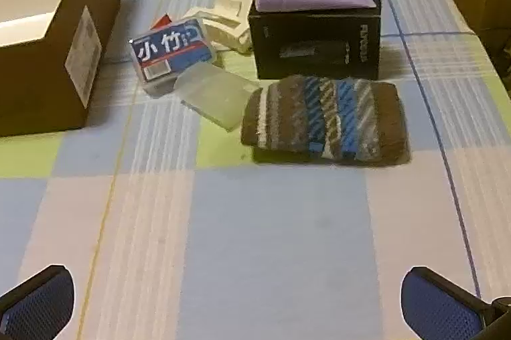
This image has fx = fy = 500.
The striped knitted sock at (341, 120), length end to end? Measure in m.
0.142 m end to end.
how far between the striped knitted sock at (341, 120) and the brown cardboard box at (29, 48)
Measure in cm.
The distance is about 29.2 cm.
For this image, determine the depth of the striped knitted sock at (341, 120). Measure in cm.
Approximately 43.6 cm.
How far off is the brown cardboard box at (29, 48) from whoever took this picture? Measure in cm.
Approximately 43.0 cm.
